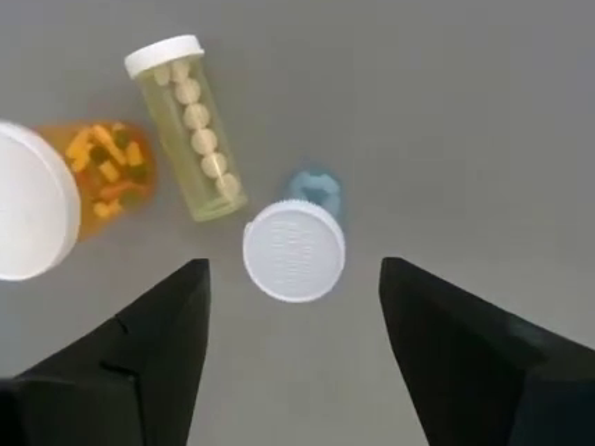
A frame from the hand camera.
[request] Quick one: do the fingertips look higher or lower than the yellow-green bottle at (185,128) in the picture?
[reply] lower
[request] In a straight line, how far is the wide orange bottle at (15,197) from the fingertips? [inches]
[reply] 3.2 inches
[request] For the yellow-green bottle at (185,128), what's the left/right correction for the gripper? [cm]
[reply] left by 3.8 centimeters
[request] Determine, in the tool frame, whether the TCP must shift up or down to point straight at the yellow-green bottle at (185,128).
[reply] up
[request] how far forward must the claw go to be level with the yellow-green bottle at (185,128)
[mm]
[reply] 66 millimeters
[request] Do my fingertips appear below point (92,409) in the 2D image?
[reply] no
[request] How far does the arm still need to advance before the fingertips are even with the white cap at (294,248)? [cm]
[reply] 0.8 centimeters
